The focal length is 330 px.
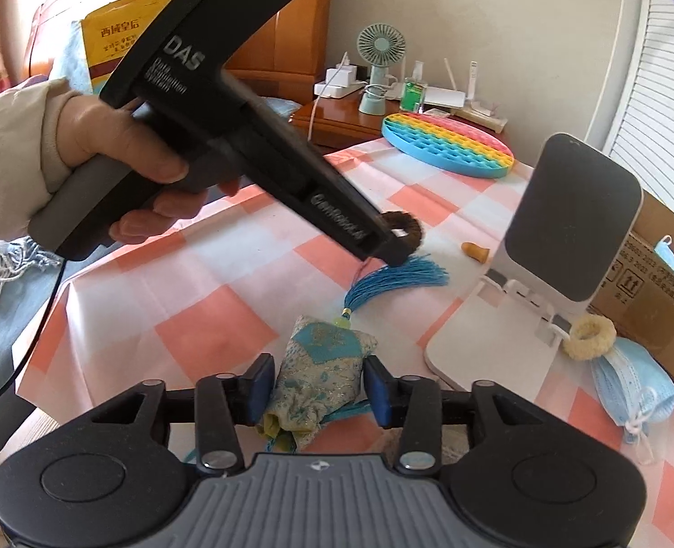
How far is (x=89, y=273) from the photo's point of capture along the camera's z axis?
199mm

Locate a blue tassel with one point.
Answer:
[396,280]

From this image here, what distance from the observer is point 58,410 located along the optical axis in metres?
0.131

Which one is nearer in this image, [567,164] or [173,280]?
[567,164]

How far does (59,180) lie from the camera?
123 millimetres

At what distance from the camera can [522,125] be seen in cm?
82.3

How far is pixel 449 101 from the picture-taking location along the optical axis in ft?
2.457

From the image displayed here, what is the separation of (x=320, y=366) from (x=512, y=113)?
100.1 cm

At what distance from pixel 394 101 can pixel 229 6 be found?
80.3cm

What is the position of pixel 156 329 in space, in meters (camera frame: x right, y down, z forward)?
(-0.108, 0.033, 0.179)

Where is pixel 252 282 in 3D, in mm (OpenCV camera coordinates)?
(-56, 5, 217)

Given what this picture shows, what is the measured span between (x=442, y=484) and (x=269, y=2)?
0.462ft

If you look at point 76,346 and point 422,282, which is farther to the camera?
point 422,282

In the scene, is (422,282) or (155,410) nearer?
(155,410)

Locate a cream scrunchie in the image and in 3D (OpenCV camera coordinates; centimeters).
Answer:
(590,337), at (17.8, 4.2, 18.2)

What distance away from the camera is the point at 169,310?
19.0 cm

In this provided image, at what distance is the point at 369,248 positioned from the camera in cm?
14.6

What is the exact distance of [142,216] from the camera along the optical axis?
14.4 cm

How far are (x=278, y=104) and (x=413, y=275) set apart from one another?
2.248ft
